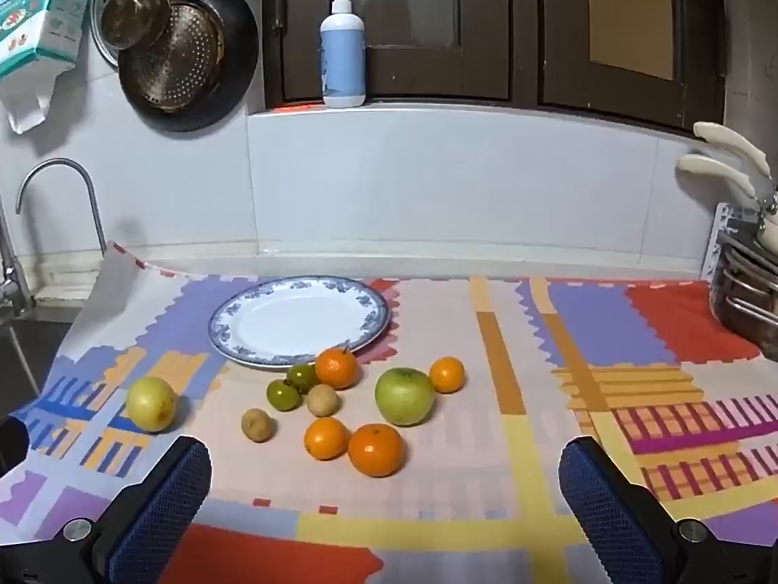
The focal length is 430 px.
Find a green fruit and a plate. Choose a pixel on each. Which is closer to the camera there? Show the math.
Green fruit: at (281, 393), depth: about 36.2 cm
Plate: at (277, 325), depth: about 50.1 cm
Compare the depths: 36.2 < 50.1
Closer: green fruit
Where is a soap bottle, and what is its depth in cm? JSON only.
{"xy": [342, 32], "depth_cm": 46.0}
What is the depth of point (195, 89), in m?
0.460
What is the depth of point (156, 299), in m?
0.578
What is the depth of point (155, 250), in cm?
61.9
